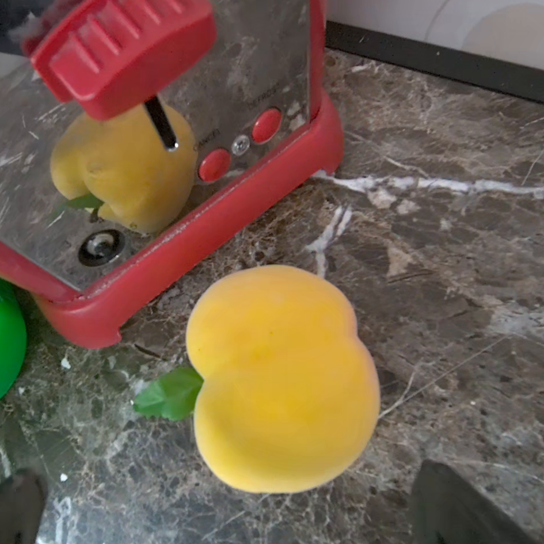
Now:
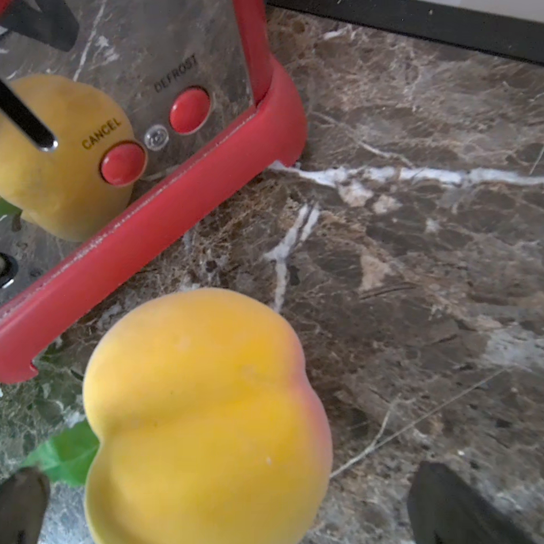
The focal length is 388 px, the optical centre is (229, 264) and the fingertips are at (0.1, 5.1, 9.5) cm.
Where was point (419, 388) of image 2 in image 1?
[438, 353]
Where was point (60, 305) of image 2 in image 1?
[147, 281]
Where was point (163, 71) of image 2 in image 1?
[256, 94]
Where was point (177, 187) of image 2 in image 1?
[247, 186]
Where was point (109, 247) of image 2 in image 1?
[190, 233]
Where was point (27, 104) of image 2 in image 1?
[165, 113]
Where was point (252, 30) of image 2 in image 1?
[317, 66]
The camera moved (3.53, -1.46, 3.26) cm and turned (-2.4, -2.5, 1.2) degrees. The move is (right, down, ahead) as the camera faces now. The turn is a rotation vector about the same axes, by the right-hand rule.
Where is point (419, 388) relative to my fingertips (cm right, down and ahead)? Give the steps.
Same point in image 1: (438, 353)
Lens distortion: small
With the camera's turn undone = (438, 353) rotated by (2.4, 2.5, -1.2) degrees = (460, 333)
Disparity in y = 333 - 388 = -55 px
Pixels from centre = 333 - 264 = 69 px
Depth = (focal length * move down - pixels from centre * move ahead) / disparity = (388 * (-1.46) - 69 * 3.26) / (-55) = (-566.48 - 224.94) / (-55) = -791.42 / (-55) = 14.4 cm
Right of the camera ≈ 7.0 cm
Down from the camera ≈ 4.3 cm
From the fingertips = (right, down, depth) - fingertips = (7.0, 4.3, 14.4) - (0.1, 5.1, 9.5) = (6.9, -0.8, 4.9) cm
Between the fingers? no
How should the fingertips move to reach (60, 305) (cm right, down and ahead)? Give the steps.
Same point in image 1: (147, 281)
Lens distortion: small
With the camera's turn undone = (147, 281) rotated by (2.4, 2.5, -1.2) degrees = (165, 266)
Disparity in x = 165 - 60 = 105 px
Pixels from centre = 165 - 229 = -64 px
Depth = (focal length * move right - pixels from centre * move ahead) / disparity = (388 * 3.53 - (-64) * 3.26) / 105 = (1369.64 - (-208.64)) / 105 = 1578.28 / 105 = 15.0 cm
Right of the camera = (x - centre x) * depth / focal length = (60 - 229) * 15.0 / 388 = -6.5 cm
Down from the camera = (y - centre y) * depth / focal length = (305 - 264) * 15.0 / 388 = 1.6 cm
From the fingertips = (right, down, depth) - fingertips = (-6.5, 1.6, 15.0) - (0.1, 5.1, 9.5) = (-6.6, -3.5, 5.5) cm
Between the fingers? no
